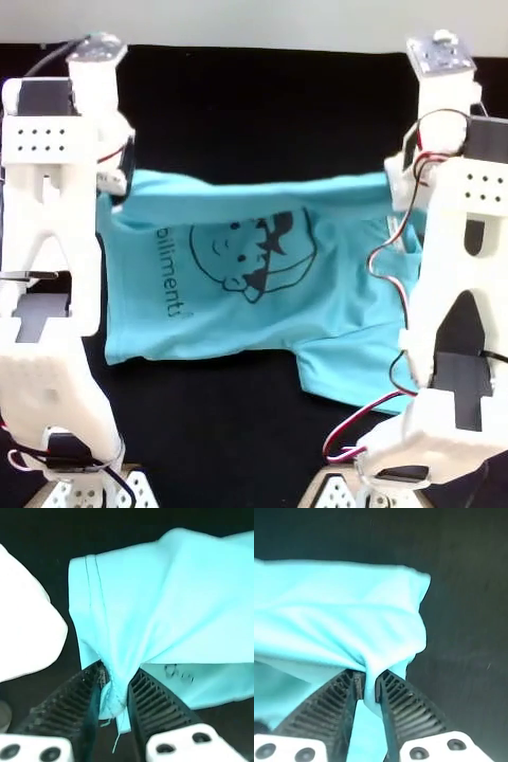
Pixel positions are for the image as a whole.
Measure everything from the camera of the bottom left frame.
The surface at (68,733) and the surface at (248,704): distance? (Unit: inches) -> 8.4
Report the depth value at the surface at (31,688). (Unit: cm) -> 24.8
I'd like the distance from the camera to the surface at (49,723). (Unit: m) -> 0.086
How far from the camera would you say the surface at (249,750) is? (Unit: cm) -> 25.5
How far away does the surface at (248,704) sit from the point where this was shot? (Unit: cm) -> 23.9
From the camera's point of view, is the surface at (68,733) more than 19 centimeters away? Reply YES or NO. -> NO
